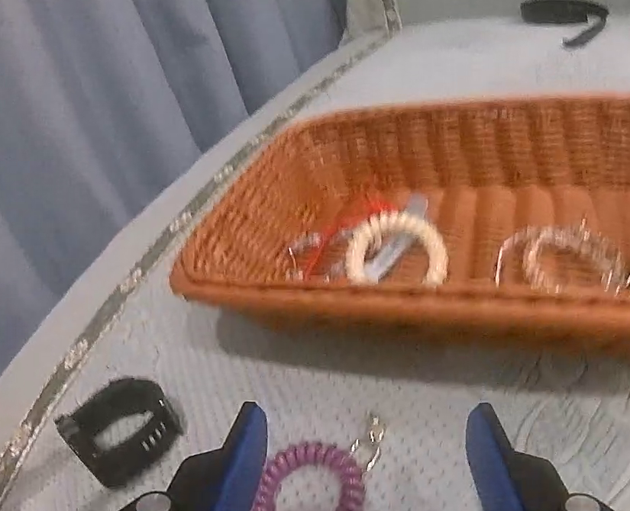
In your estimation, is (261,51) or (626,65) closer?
(626,65)

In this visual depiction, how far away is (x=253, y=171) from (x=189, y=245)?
0.256 feet

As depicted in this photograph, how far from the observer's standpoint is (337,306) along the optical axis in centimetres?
18.6

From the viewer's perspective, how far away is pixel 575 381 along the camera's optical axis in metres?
0.18

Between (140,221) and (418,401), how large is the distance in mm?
429

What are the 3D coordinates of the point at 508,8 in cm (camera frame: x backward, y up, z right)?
(-87.9, 56.4, 40.8)

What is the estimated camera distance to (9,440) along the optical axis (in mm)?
292

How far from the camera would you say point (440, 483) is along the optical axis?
0.559ft

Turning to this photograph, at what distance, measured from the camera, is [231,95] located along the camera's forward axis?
80.4cm

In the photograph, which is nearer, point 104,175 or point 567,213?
point 567,213

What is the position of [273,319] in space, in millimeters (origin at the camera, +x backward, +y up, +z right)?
(-253, -34, -23)

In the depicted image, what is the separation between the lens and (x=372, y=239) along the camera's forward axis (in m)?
0.25

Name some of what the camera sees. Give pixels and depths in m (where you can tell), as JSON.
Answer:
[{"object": "cream beaded bracelet", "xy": [395, 254]}, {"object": "purple coil bracelet", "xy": [308, 502]}, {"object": "wicker basket", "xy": [525, 143], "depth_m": 0.283}, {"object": "black band", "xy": [121, 429]}, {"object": "black strap", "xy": [563, 14], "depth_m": 0.751}, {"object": "clear crystal bracelet", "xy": [563, 258]}]

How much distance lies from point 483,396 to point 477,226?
0.11 meters

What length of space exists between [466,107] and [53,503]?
371mm

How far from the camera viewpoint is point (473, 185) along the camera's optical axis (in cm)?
30.9

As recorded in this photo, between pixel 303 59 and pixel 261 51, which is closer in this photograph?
pixel 261 51

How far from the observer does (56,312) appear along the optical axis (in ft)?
1.50
